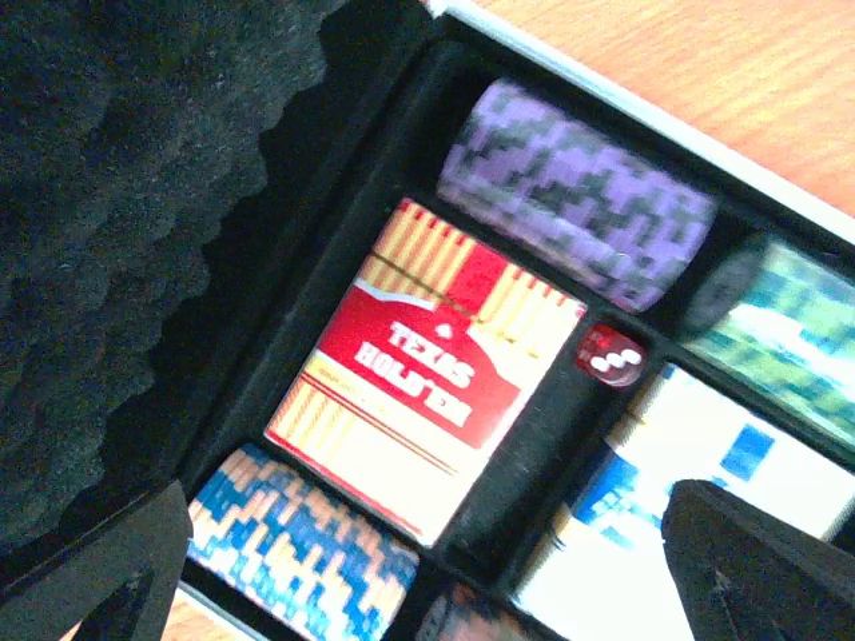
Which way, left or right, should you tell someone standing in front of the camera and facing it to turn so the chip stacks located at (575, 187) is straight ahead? left
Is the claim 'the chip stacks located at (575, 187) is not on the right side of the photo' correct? no
